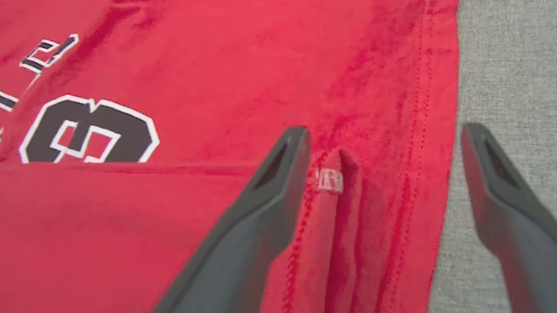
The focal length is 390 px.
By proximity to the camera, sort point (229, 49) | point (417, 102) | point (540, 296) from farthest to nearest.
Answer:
point (229, 49), point (417, 102), point (540, 296)

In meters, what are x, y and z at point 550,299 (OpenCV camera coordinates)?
(0.044, 0.024, 0.060)

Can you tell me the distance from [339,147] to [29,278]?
5.43 inches

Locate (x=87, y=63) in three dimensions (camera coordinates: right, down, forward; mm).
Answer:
(-104, -53, 241)

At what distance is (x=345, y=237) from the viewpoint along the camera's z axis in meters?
0.14

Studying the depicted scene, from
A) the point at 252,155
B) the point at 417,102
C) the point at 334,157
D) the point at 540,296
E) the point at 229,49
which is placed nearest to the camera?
the point at 540,296

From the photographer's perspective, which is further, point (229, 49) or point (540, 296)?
point (229, 49)

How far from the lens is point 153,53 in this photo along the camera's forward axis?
230 mm

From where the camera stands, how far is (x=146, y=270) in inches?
6.60

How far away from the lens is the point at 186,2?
0.24 meters

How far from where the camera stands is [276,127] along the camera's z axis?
18.2 cm

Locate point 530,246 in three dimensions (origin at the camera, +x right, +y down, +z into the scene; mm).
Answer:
(46, 17, 67)

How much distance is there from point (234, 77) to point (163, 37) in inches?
2.31

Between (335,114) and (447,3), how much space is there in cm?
8.0

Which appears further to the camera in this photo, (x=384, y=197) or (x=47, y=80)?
(x=47, y=80)

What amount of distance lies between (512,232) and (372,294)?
0.07m

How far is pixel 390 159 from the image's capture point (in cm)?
15.0

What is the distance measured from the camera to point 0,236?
0.20 meters

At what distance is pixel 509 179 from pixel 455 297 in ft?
0.21

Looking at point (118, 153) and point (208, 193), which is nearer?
point (208, 193)

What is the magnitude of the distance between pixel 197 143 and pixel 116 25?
10.3 centimetres

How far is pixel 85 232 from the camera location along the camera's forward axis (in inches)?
7.29

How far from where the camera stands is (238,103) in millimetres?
195
